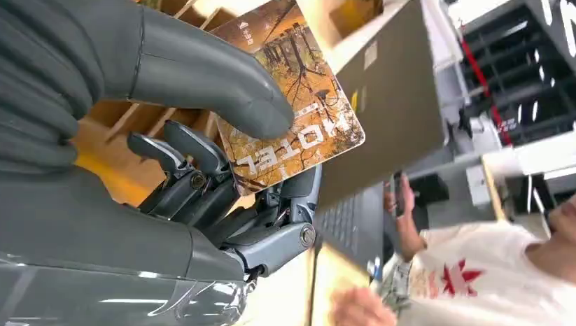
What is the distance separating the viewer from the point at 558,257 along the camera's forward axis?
0.66m

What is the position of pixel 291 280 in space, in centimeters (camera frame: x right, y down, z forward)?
(0.5, 16.7, 42.9)

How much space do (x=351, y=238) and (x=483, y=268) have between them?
1.399 feet

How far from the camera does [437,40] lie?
68.4cm

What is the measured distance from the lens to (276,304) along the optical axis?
395mm

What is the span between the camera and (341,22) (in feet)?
2.73

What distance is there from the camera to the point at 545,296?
25.36 inches

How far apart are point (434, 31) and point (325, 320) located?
2.080 feet

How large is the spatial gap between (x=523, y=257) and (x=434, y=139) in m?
0.63

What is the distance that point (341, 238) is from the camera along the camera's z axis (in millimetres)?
536

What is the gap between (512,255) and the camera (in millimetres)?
731

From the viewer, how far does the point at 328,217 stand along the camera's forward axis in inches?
20.62

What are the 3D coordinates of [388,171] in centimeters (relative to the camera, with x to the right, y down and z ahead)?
(11.4, 1.0, 34.6)

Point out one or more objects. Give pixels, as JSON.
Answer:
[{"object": "laptop", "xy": [402, 102]}]
